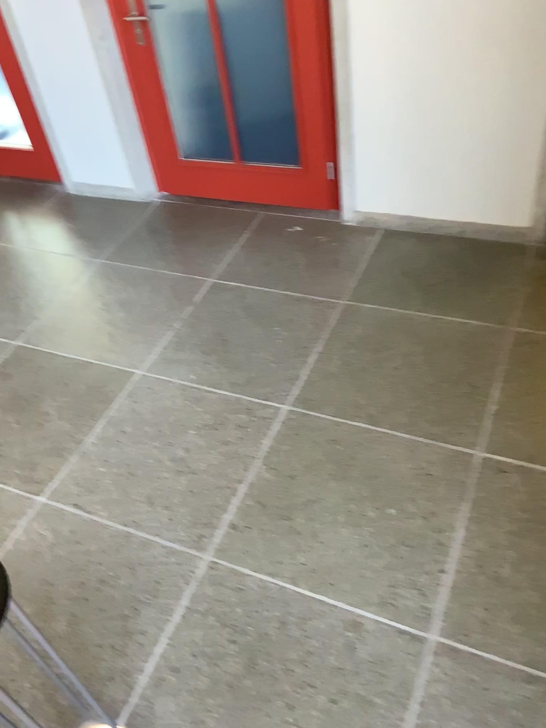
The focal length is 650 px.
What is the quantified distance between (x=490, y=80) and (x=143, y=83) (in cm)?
177

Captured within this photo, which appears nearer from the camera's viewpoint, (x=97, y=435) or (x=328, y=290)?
(x=97, y=435)

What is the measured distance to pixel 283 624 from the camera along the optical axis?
1.91 meters

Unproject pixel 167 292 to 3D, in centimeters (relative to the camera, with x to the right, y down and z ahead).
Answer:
(-52, -35, 317)

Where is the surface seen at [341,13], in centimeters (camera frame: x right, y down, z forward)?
(29, -150, 273)

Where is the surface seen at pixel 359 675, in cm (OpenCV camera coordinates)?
(24, 85, 178)

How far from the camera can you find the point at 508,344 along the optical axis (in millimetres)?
2606

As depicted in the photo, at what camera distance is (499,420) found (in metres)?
2.33

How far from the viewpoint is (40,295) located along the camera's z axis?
3.30 meters

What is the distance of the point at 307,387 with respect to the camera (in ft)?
8.50

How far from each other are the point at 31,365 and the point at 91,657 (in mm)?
1433

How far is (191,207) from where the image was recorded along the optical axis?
3.73 meters

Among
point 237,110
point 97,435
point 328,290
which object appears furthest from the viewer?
point 237,110

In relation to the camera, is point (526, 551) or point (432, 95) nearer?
point (526, 551)

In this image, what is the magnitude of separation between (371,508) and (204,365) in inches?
38.8

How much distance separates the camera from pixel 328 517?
215cm

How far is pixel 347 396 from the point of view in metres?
2.53

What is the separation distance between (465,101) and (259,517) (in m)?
1.95

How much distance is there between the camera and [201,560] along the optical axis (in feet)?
6.87

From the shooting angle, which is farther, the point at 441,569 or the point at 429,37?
the point at 429,37

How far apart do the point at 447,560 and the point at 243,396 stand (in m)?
1.01

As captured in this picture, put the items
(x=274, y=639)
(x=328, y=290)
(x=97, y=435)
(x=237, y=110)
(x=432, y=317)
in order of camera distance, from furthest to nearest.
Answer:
(x=237, y=110)
(x=328, y=290)
(x=432, y=317)
(x=97, y=435)
(x=274, y=639)

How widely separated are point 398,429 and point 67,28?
265 cm
